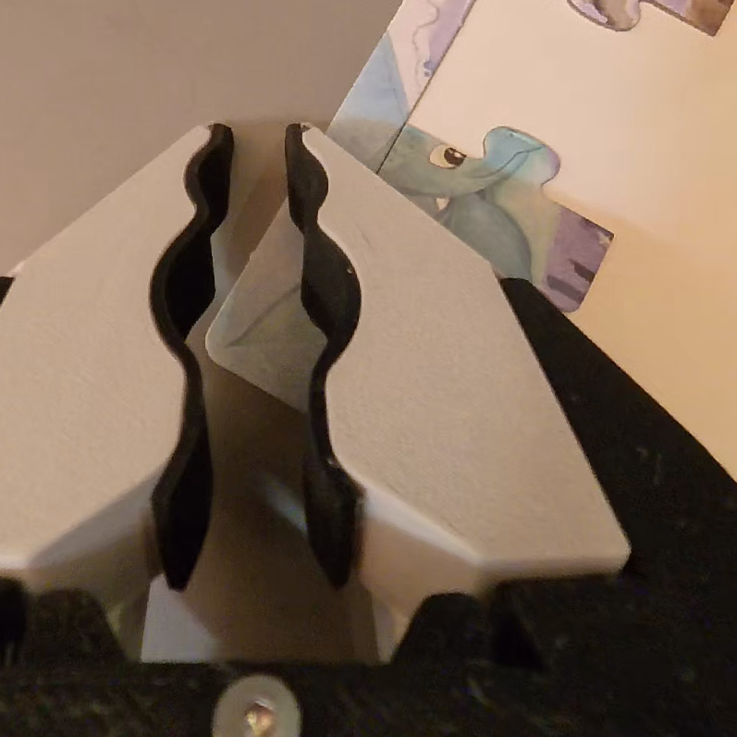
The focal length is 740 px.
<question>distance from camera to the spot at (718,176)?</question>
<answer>It's about 15.7 cm away.</answer>
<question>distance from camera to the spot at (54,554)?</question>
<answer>It's about 6.6 cm away.</answer>
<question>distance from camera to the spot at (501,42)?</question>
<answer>It's about 15.2 cm away.</answer>
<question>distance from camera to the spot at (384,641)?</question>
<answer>It's about 14.6 cm away.</answer>
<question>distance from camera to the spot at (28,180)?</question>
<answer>It's about 14.0 cm away.</answer>
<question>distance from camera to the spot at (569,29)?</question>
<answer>It's about 15.4 cm away.</answer>
